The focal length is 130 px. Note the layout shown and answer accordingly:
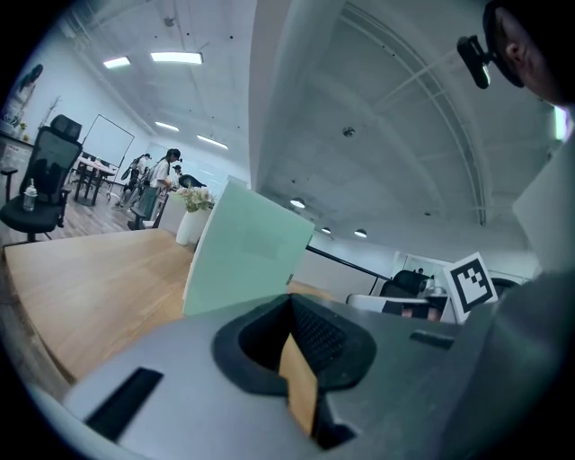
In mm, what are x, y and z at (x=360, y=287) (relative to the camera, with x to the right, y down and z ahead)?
(649, 525, 1081)

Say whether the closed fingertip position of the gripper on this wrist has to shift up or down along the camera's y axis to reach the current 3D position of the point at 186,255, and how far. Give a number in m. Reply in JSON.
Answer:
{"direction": "down", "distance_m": 0.068}

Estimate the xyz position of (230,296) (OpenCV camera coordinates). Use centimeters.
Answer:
(-13.3, 15.5, 28.0)

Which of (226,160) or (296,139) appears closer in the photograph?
(296,139)

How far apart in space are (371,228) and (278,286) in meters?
6.179

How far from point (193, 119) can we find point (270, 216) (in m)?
5.471

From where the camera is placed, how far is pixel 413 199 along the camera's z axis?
3.092 m

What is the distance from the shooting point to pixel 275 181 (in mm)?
5398

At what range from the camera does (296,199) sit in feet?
14.444

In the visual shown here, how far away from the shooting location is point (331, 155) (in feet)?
10.871

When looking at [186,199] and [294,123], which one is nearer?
[186,199]

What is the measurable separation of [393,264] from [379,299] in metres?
6.676

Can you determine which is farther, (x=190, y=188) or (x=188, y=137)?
(x=188, y=137)

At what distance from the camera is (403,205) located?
3.584m

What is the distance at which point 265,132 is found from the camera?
176.3 cm

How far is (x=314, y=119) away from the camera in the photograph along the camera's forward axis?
2432mm

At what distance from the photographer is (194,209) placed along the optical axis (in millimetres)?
606

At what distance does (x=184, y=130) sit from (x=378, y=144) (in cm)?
604.2

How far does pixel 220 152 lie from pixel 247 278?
5671 mm

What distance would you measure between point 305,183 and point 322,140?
2.094m

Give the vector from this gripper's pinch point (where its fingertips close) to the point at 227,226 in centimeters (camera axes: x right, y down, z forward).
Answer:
(-13.0, -5.7, 15.1)

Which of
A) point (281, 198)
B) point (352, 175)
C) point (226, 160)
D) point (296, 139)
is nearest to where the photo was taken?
point (296, 139)

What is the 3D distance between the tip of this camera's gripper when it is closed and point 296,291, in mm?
676

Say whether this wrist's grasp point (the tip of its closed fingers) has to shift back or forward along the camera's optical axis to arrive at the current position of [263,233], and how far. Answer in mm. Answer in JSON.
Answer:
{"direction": "forward", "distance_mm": 187}

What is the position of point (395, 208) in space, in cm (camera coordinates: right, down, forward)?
(370.2, -68.6, 394.7)

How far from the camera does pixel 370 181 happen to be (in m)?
3.505

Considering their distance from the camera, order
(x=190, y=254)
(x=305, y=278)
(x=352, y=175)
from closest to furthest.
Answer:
(x=190, y=254) < (x=305, y=278) < (x=352, y=175)
